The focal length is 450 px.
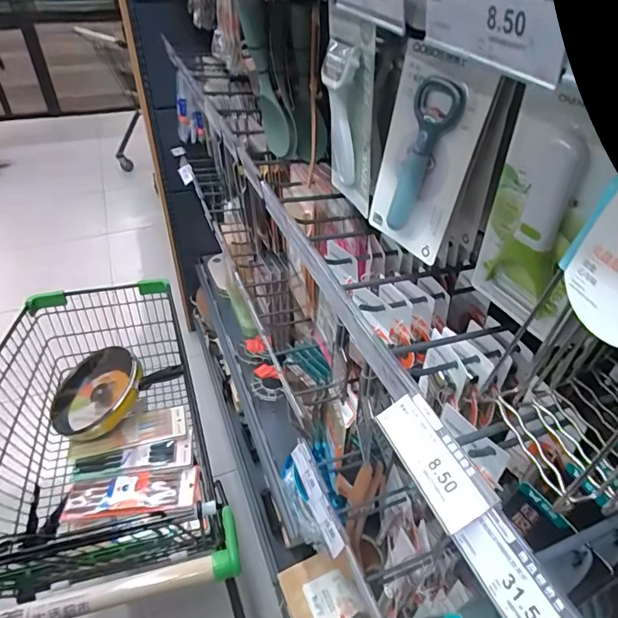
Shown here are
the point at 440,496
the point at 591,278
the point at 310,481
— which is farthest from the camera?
the point at 310,481

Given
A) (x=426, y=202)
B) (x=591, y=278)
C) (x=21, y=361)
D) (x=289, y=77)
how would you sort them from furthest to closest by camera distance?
(x=21, y=361) > (x=289, y=77) > (x=426, y=202) > (x=591, y=278)

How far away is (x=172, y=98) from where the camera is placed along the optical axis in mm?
1600

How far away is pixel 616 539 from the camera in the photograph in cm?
33.5

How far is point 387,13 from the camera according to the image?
0.286m

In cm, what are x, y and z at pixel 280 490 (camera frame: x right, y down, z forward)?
(-7.6, 48.4, 120.7)

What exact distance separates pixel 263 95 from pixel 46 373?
1.013 metres

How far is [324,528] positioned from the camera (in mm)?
710

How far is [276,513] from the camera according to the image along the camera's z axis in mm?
1353

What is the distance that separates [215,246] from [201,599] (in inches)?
57.28

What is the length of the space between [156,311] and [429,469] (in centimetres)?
113.9

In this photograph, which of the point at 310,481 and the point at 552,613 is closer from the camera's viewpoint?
the point at 552,613

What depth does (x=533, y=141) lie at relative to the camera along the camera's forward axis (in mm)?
326

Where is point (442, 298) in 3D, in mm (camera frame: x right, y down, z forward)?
(166, -13, 561)

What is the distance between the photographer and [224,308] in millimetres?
1812

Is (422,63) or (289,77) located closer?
(422,63)

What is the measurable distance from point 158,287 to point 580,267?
116.8 cm

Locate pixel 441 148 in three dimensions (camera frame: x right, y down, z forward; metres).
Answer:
(0.116, -0.140, 0.397)

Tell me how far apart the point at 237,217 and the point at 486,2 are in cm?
126.4

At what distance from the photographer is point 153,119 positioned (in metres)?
1.734

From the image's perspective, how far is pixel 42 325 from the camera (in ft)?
4.096

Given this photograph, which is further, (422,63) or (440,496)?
(422,63)

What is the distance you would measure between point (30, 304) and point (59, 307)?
72 mm
